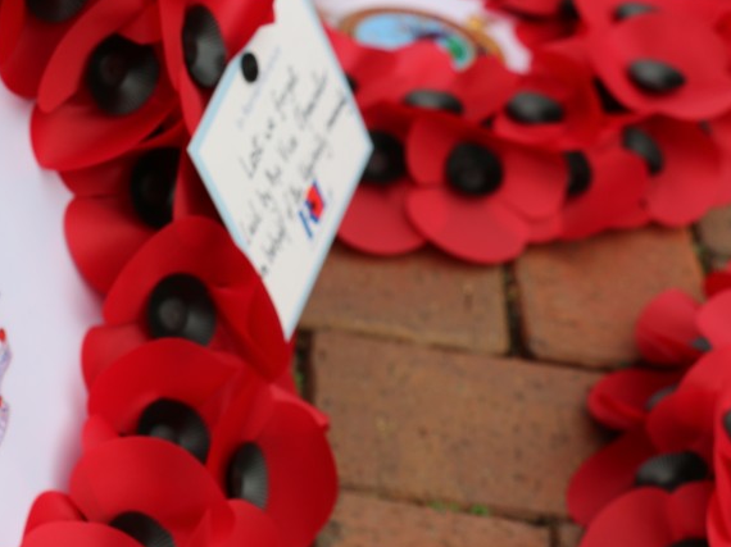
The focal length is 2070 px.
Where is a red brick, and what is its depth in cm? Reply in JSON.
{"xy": [452, 424], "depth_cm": 100.0}
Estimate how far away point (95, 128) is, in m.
0.833
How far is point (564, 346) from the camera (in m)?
1.057
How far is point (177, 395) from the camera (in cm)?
82.7
